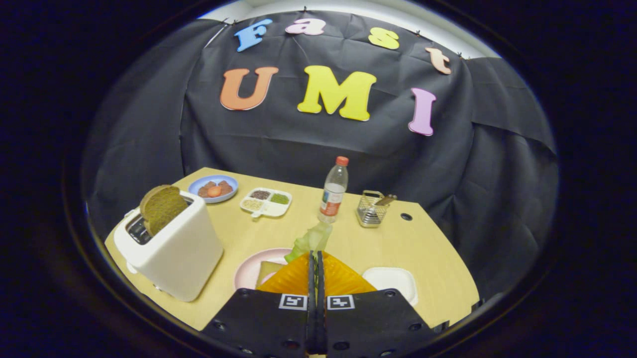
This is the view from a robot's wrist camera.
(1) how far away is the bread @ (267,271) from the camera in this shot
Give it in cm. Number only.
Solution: 24.1
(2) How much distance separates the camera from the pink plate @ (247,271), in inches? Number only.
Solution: 9.7
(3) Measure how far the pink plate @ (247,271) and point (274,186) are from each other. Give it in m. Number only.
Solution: 0.470
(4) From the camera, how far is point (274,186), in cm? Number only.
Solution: 67.3
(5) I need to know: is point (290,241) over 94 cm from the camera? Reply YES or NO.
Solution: NO
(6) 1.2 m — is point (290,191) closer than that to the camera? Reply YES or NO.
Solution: YES
